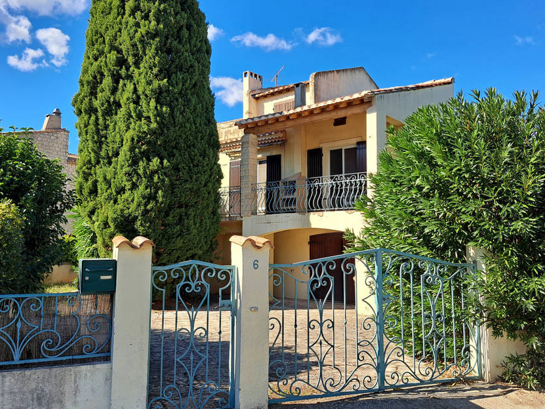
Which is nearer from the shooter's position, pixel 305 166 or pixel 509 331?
pixel 509 331

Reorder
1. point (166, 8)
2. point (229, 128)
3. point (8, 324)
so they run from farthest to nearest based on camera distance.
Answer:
1. point (229, 128)
2. point (166, 8)
3. point (8, 324)

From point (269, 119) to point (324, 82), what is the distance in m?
4.00

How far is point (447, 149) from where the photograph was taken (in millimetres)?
6009

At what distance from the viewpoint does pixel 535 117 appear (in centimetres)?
591

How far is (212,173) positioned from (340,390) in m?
8.09

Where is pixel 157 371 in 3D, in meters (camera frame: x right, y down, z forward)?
(-1.50, 2.19, 5.95)

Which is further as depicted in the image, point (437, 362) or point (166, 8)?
point (166, 8)

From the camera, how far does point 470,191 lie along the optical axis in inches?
228

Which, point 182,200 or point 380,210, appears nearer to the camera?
point 380,210

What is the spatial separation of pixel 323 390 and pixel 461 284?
7.68 ft

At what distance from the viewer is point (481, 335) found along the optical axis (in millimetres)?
6028

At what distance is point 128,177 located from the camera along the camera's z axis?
1118 centimetres

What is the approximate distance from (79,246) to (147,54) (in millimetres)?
5681

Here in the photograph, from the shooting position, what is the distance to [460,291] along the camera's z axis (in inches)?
243

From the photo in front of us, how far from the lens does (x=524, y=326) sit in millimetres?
5750

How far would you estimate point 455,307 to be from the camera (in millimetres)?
6215

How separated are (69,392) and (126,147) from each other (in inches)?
314

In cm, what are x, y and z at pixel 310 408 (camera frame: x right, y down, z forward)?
(41, 220, 490)

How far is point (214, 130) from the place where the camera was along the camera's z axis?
41.0ft

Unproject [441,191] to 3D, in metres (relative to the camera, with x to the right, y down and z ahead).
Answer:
(2.26, -0.18, 6.06)

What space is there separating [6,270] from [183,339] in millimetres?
4227

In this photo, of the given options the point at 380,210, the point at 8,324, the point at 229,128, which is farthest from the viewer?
the point at 229,128
